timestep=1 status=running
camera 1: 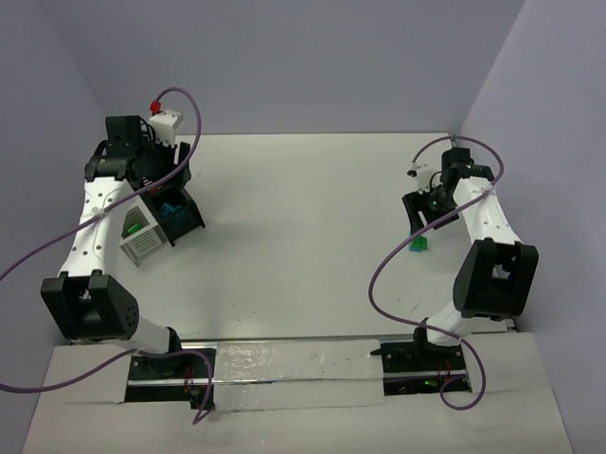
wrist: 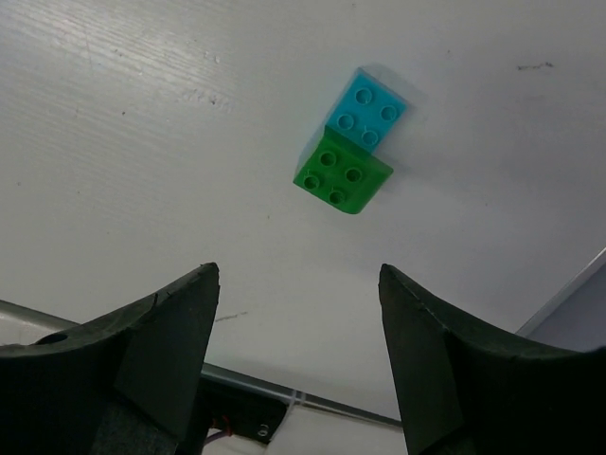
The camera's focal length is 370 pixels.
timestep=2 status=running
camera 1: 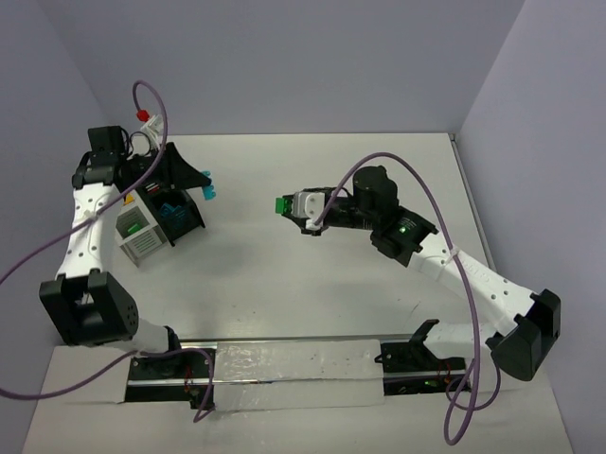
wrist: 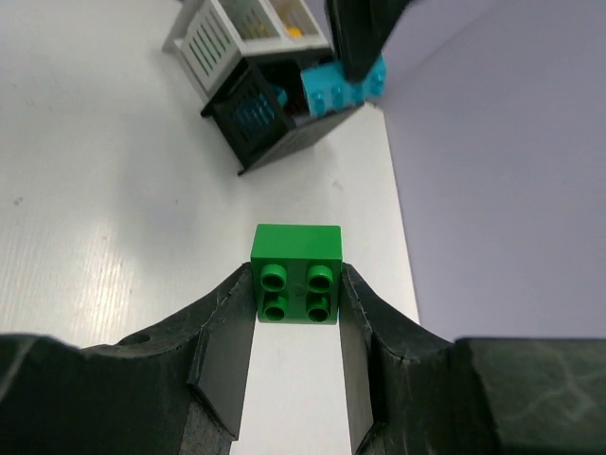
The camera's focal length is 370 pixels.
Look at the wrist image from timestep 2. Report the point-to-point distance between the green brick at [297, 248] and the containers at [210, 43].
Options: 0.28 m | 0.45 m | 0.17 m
0.45 m
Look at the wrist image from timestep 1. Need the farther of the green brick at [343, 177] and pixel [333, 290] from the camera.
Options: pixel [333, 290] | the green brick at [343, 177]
pixel [333, 290]
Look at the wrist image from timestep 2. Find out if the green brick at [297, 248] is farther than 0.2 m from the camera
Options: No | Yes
No
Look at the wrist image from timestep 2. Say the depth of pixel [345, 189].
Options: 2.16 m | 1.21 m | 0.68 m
0.68 m
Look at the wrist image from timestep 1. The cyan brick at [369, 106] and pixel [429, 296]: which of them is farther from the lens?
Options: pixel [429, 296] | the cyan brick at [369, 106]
the cyan brick at [369, 106]
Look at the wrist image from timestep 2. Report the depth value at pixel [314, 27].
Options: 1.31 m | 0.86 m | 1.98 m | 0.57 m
0.57 m
